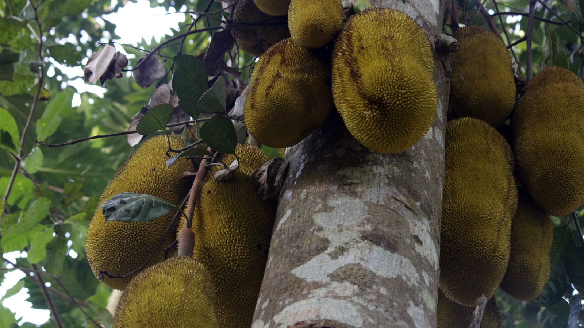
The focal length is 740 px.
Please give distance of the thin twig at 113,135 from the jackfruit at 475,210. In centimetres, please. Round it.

78 cm

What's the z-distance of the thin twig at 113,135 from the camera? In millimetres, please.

1613 mm

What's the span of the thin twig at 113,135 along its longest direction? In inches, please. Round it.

15 in

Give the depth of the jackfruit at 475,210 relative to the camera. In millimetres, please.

1475 mm

